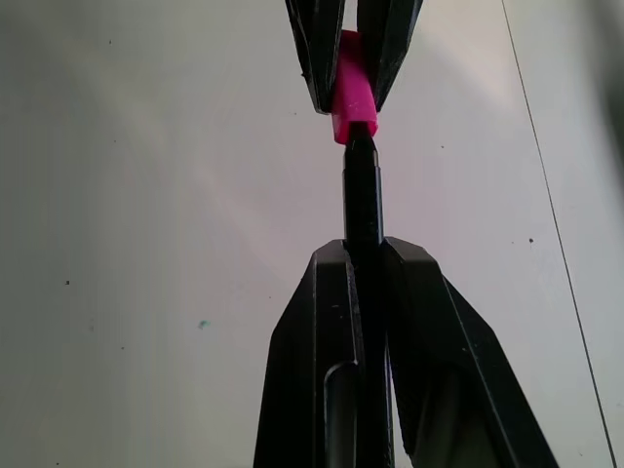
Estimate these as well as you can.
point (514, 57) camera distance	30.0 cm.
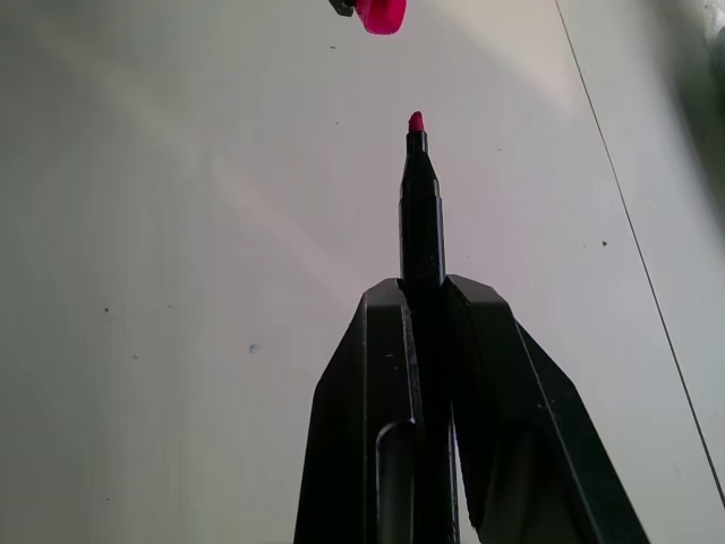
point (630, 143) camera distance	29.3 cm.
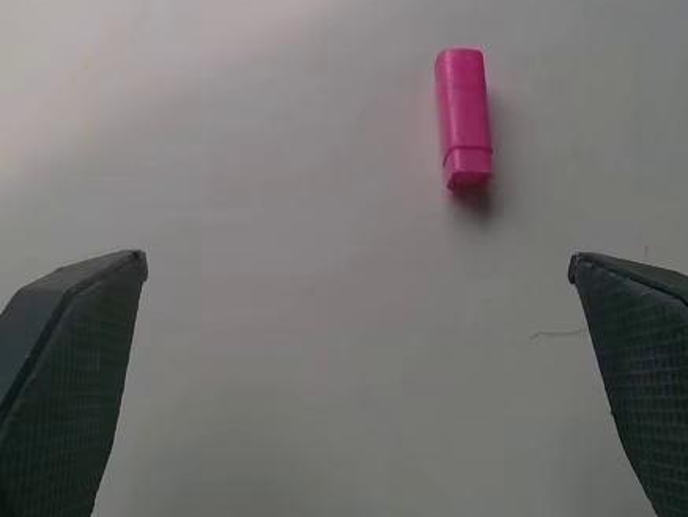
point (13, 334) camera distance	6.5 cm.
